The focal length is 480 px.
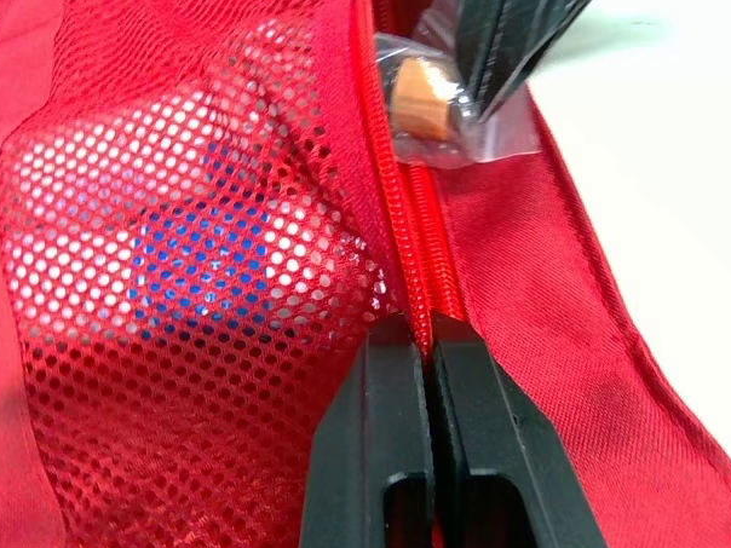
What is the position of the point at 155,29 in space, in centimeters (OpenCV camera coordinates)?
(-6.7, -7.8, 15.2)

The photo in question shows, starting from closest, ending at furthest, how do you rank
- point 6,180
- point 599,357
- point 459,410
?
point 459,410 < point 599,357 < point 6,180

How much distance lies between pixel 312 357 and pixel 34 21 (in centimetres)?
16.9

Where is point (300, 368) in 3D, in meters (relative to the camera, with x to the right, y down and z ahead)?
(-0.014, 0.021, 0.104)

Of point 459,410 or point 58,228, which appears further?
point 58,228

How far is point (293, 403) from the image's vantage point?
0.102 metres

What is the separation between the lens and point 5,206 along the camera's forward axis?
0.453ft

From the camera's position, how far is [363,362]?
72 millimetres

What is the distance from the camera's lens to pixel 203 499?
107 mm

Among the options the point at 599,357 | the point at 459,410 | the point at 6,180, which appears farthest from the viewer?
the point at 6,180

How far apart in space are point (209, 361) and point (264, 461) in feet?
0.083

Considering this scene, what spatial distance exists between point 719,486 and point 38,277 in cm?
16.4

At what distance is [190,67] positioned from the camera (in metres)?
0.145

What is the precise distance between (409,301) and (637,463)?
55mm

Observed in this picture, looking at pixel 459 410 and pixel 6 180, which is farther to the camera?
pixel 6 180

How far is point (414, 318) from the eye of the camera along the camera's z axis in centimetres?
7.9

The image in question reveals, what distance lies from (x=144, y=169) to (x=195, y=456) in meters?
0.077

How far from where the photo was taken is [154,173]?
0.129 meters

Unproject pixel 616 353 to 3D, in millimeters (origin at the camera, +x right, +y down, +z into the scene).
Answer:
(52, 17, 98)

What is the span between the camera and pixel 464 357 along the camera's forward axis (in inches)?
2.82

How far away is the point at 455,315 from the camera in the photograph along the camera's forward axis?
0.097m
